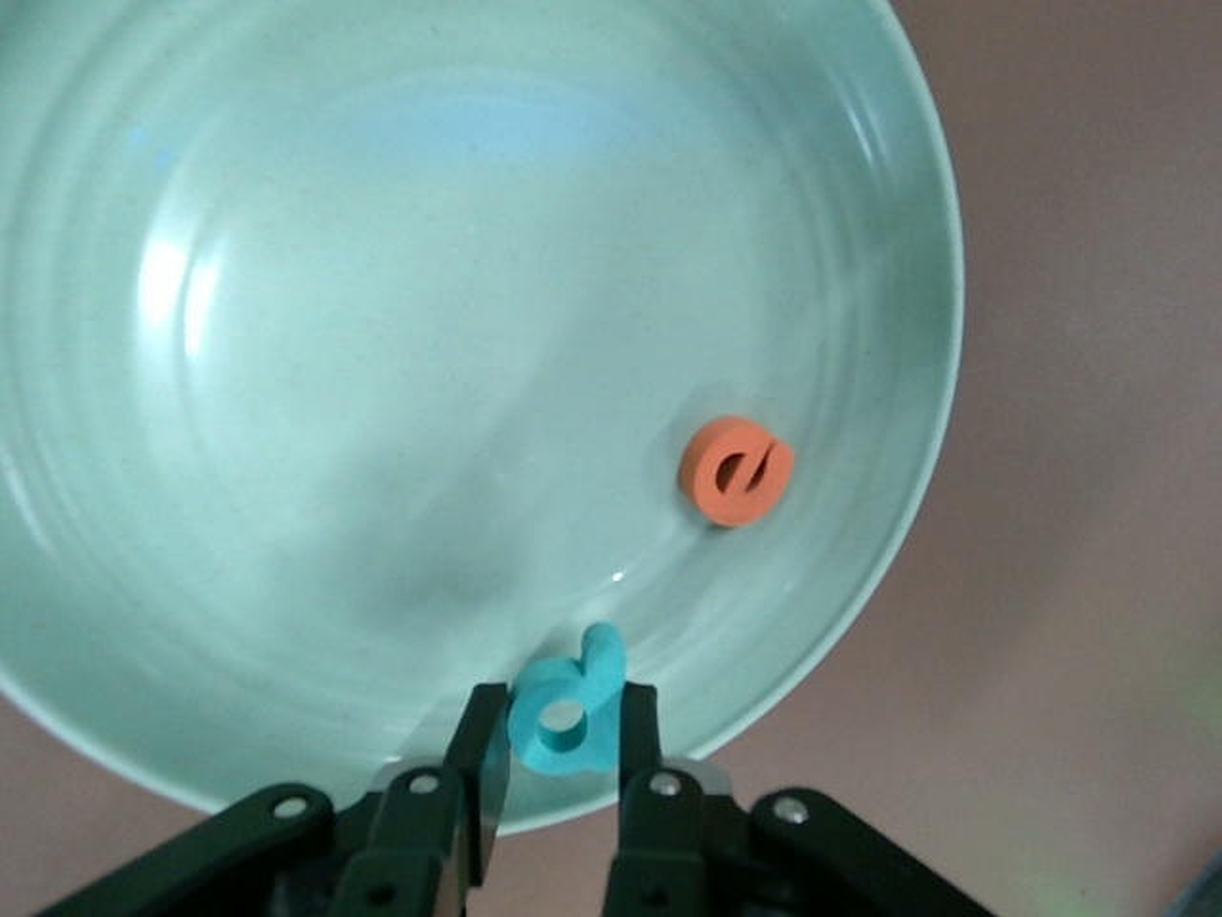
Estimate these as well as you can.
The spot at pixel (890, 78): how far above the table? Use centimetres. roughly 2.4 cm
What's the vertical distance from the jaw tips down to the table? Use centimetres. roughly 2.5 cm
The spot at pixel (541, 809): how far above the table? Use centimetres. roughly 2.6 cm
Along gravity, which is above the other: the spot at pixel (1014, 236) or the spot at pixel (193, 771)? the spot at pixel (193, 771)
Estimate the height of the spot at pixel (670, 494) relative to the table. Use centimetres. roughly 0.0 cm
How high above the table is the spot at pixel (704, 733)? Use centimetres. roughly 2.1 cm
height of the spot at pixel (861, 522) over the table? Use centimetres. roughly 1.8 cm
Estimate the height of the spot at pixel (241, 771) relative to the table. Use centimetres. roughly 2.2 cm
